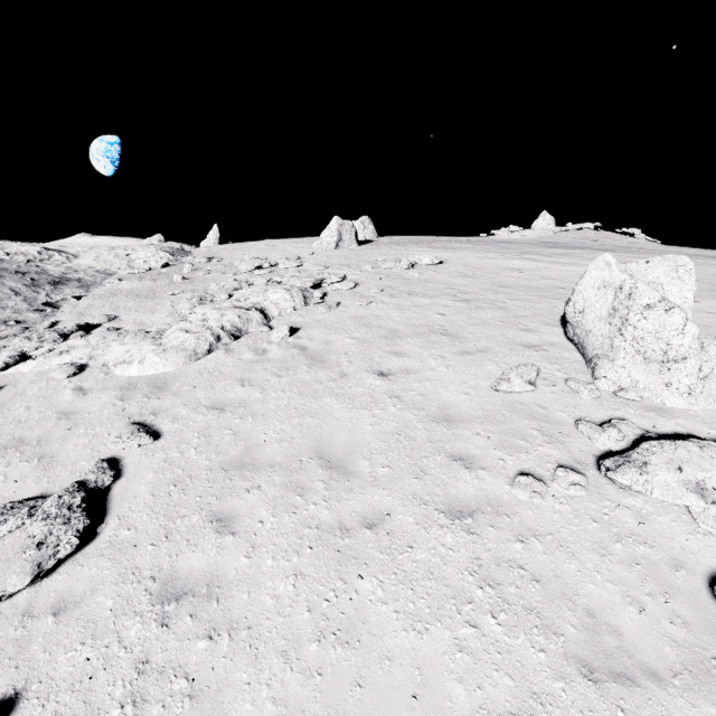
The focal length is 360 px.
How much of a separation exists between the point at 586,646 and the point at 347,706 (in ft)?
8.84

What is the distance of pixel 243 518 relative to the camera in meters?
5.70

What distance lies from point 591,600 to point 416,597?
211 cm

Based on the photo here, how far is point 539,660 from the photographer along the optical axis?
389cm

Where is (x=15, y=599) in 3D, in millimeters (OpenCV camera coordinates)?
(-4636, 3259, 4840)

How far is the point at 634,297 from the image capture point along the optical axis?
7.36 metres

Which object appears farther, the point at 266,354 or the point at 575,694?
the point at 266,354

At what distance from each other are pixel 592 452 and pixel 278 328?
9.67 metres

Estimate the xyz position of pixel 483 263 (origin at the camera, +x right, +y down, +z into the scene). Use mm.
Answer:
(6872, -5162, 19547)

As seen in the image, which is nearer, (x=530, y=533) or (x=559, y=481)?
(x=530, y=533)

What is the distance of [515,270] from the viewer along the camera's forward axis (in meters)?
17.7

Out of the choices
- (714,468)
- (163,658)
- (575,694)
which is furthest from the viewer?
(714,468)

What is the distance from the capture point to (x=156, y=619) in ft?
14.8

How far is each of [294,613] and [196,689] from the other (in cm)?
120

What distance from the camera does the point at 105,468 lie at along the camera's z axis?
6.71 meters

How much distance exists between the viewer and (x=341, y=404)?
817 cm

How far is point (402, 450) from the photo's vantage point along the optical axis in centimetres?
676

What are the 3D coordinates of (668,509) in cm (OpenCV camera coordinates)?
(461, 225, 531)

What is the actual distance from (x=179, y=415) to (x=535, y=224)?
5687 cm

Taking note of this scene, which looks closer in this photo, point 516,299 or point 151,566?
point 151,566

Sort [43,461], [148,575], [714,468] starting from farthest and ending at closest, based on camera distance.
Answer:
[43,461]
[714,468]
[148,575]

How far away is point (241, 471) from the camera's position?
21.6ft

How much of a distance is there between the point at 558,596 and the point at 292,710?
331cm
